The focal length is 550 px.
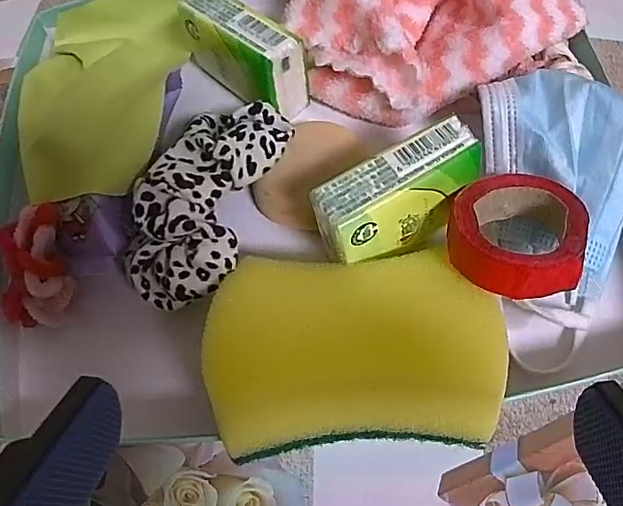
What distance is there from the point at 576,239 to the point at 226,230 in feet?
0.410

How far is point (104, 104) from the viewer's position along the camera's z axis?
0.732ft

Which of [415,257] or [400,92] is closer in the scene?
[415,257]

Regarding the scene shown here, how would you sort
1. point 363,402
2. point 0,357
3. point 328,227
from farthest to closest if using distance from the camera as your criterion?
point 0,357 → point 328,227 → point 363,402

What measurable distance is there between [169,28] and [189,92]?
47 millimetres

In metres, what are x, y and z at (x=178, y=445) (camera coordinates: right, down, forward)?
(-0.054, 0.078, 0.207)

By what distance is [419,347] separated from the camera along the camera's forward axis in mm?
165

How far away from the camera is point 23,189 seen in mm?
244

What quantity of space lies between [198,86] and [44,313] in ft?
0.443

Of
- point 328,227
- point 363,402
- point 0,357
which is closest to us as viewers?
point 363,402

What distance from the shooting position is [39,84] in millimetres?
245

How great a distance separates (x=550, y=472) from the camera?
19.0cm

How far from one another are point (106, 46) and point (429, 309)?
215 mm

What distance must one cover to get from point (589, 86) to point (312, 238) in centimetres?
13.4

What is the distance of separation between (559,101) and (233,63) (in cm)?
14.1

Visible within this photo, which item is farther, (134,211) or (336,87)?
(336,87)

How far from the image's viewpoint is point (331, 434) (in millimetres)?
163

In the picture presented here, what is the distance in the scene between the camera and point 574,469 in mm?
189

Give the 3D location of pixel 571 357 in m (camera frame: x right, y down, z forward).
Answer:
(0.106, 0.044, 0.203)

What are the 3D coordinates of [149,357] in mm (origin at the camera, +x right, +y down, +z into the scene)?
(-68, 44, 219)

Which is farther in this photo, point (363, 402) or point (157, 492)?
point (157, 492)

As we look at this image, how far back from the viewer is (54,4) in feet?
1.021

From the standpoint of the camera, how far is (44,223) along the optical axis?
207 millimetres
